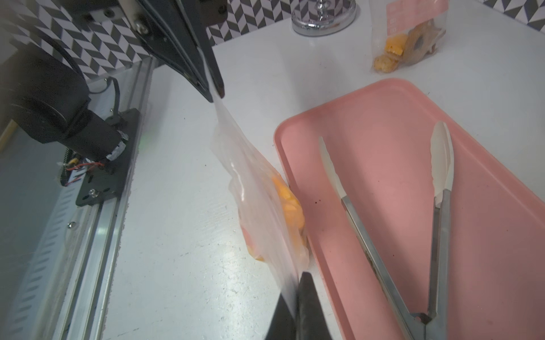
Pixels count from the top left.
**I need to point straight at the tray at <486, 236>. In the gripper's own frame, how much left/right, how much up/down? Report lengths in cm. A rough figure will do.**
19 cm to the right / 4 cm down

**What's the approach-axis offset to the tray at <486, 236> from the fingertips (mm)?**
82 mm

